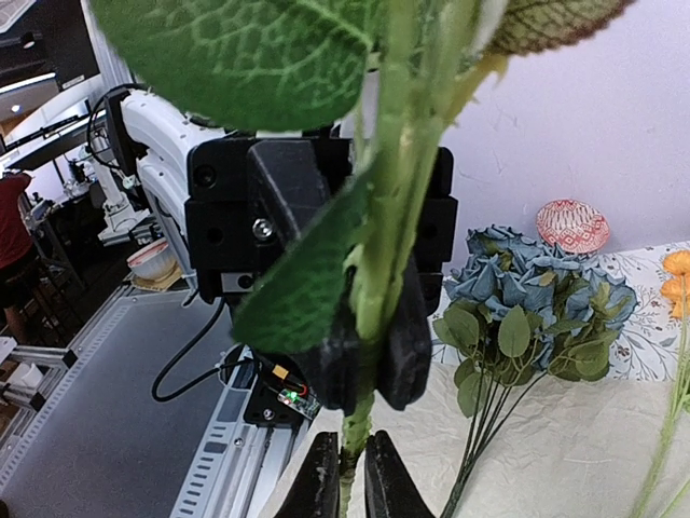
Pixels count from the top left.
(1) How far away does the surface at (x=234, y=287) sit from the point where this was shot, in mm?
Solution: 143 mm
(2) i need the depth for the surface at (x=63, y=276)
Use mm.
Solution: 2492 mm
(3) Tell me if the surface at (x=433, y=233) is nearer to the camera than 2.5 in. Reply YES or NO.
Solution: NO
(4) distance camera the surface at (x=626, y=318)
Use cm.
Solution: 31.0 cm
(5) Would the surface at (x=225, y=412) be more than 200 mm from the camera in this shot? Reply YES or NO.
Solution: YES
